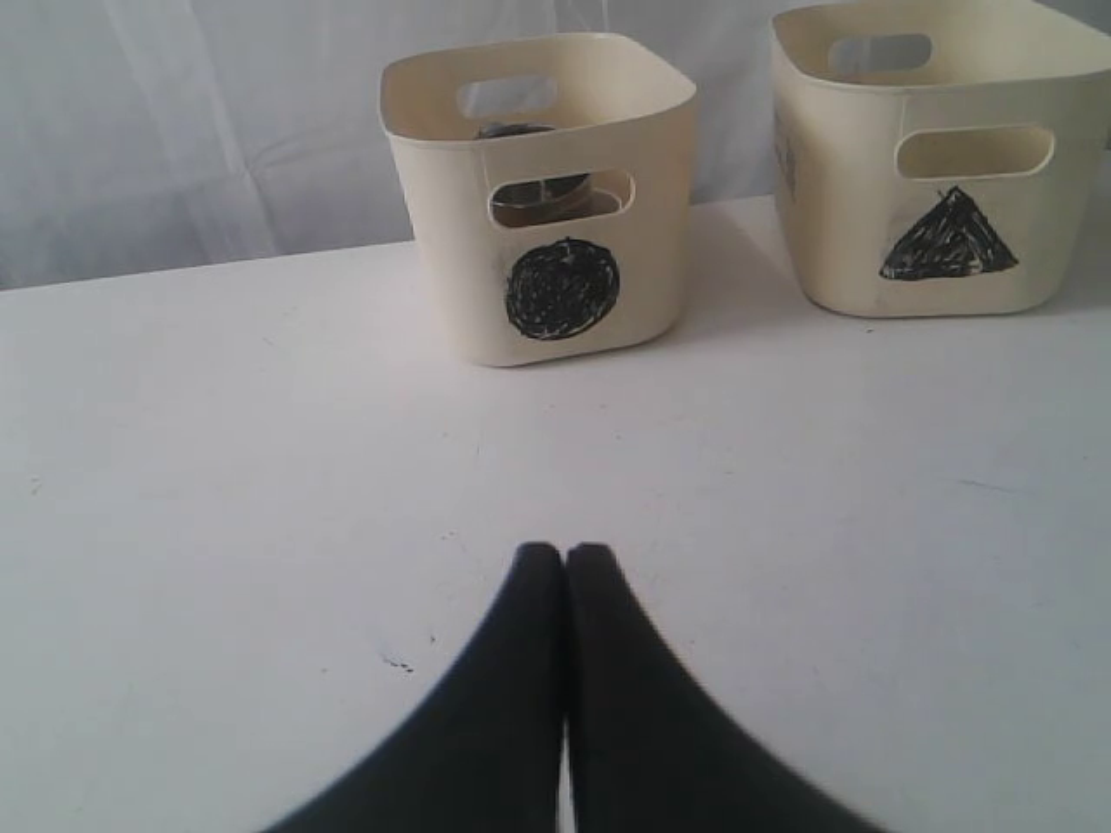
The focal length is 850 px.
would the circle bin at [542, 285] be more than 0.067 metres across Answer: Yes.
